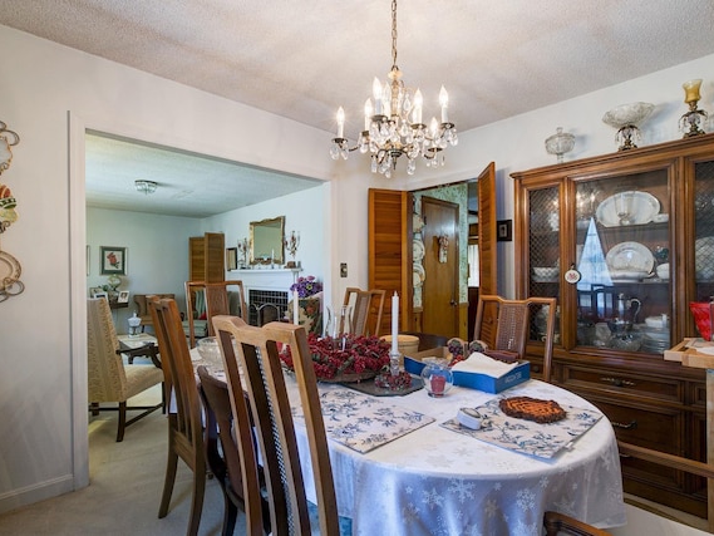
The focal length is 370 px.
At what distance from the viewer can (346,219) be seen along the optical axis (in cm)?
355

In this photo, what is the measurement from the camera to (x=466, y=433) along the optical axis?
3.44 ft

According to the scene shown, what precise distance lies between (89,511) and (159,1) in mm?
2543

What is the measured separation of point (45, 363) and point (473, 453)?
7.47 feet

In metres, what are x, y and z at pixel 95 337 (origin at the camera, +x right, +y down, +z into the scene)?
(-1.95, 0.52, 2.77)

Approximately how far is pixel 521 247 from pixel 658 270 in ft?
2.59

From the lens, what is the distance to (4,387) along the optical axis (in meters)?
1.91

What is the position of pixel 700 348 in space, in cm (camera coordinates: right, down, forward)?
(135, 32, 146)

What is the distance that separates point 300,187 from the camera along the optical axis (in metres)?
4.96

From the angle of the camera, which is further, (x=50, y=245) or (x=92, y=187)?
(x=92, y=187)

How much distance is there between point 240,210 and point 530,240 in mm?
5112

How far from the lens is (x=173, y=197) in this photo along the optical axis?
18.3 feet

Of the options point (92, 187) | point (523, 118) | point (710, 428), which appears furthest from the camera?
point (92, 187)

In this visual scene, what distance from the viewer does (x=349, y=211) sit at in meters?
3.56

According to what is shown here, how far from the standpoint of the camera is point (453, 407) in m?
1.26

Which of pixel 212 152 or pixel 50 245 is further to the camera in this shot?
pixel 212 152

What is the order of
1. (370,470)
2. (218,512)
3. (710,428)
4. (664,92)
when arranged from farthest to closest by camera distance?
(664,92)
(218,512)
(710,428)
(370,470)

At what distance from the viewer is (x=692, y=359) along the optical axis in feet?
4.48

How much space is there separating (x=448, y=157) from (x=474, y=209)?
2.43 meters

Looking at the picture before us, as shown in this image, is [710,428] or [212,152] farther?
[212,152]

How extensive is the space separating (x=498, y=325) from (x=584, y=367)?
75 cm

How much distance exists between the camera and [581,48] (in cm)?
210

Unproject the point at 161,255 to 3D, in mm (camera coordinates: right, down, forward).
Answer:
(-3790, -243, 7186)
